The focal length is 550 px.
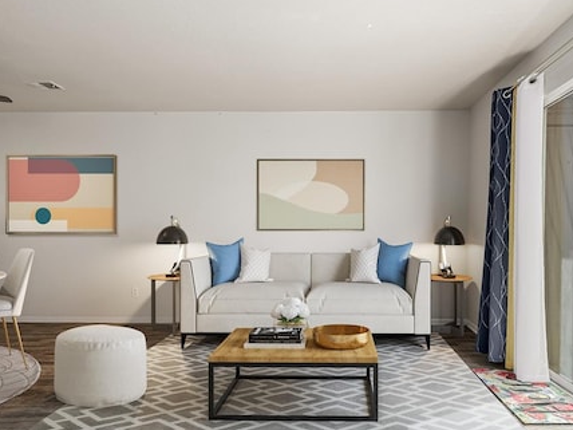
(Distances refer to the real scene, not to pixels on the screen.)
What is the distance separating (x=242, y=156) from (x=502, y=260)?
3142 mm

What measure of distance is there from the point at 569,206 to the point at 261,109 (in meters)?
3.53

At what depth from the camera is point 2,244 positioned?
6.48 m

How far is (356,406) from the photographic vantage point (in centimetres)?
328

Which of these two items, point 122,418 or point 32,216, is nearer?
point 122,418

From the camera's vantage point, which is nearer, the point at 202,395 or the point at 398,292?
the point at 202,395

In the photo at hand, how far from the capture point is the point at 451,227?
563 cm

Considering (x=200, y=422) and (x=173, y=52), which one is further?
(x=173, y=52)

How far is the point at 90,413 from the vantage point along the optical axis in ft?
10.8

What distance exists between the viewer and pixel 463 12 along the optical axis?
10.6 feet

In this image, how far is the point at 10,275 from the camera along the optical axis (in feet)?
15.3

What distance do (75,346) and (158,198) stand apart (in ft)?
10.0

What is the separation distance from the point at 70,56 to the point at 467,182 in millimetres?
4068

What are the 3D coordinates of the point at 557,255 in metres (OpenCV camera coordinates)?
(1.87, 0.28, 3.61)

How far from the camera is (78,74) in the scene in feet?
15.9

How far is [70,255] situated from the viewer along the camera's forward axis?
6.38 metres

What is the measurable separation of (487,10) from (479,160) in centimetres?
254

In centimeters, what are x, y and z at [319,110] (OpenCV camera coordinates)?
(37, -115, 606)

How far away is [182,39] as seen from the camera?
386 centimetres

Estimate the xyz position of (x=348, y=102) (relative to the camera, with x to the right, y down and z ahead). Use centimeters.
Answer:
(65, -117, 566)

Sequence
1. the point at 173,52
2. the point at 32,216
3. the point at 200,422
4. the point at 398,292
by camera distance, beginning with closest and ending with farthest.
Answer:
the point at 200,422 → the point at 173,52 → the point at 398,292 → the point at 32,216

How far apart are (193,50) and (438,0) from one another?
72.6 inches

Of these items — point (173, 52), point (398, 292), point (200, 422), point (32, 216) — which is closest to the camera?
point (200, 422)
